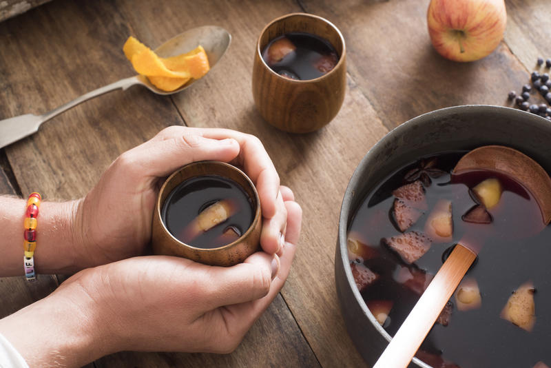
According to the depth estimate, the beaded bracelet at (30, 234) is twenty-three inches from the camera.
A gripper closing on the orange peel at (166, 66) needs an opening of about one inch.
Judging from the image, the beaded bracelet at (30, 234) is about three inches long.
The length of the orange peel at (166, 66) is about three inches.
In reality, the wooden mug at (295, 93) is three inches wide.
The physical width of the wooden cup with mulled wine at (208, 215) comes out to three inches.
